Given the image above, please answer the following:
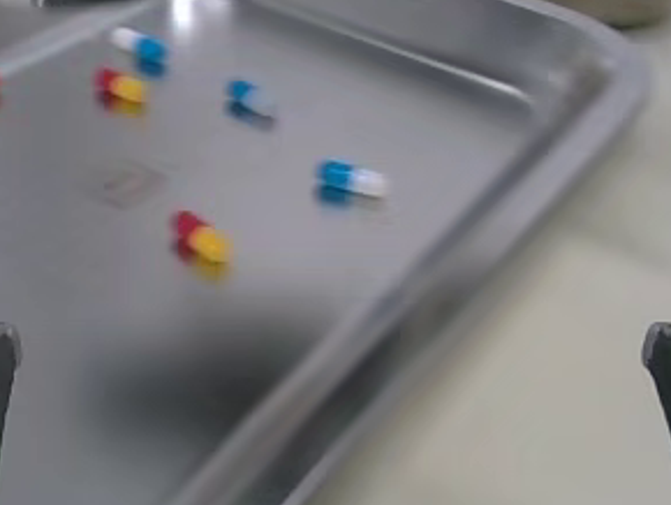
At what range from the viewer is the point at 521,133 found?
11.95 inches

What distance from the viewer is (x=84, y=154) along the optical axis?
10.66 inches

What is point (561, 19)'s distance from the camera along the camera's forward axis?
1.030ft

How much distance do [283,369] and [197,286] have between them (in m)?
0.035

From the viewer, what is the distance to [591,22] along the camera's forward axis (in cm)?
31.5

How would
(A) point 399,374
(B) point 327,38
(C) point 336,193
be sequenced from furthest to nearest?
(B) point 327,38
(C) point 336,193
(A) point 399,374

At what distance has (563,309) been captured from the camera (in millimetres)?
238

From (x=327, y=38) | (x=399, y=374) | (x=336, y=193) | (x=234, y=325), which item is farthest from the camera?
(x=327, y=38)

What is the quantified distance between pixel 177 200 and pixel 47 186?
0.124ft

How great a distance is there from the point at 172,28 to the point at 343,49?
6.4cm

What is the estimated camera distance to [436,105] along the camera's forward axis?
12.29 inches

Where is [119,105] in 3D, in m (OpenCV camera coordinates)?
(-0.071, -0.048, 0.294)

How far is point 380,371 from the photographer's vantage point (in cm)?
18.2

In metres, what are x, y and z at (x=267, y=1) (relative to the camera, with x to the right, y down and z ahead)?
(-0.027, -0.100, 0.362)

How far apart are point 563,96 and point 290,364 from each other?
0.153 m

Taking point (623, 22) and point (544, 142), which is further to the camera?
point (623, 22)

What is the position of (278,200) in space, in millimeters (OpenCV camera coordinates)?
(-16, -15, 261)

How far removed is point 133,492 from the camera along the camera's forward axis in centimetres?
17.8

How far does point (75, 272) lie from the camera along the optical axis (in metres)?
0.229

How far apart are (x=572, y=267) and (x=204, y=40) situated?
0.161 m

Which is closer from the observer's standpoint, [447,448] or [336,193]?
[447,448]

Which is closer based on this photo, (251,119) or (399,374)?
(399,374)

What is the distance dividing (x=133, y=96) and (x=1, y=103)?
0.043 metres
